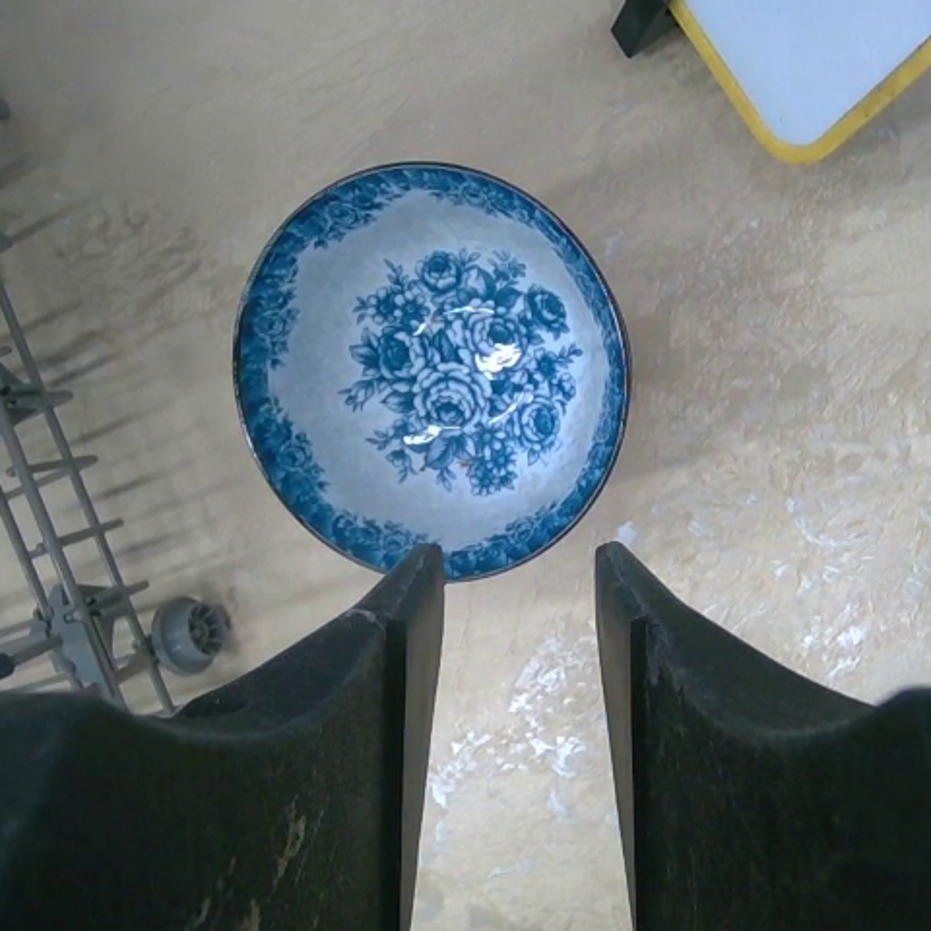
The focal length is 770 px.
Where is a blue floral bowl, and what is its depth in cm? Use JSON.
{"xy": [431, 373], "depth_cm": 25.9}
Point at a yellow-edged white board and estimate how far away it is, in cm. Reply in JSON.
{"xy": [821, 59], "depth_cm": 23.0}
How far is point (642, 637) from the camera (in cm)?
9.6
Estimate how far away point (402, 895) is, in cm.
10.0
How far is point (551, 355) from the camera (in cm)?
24.6
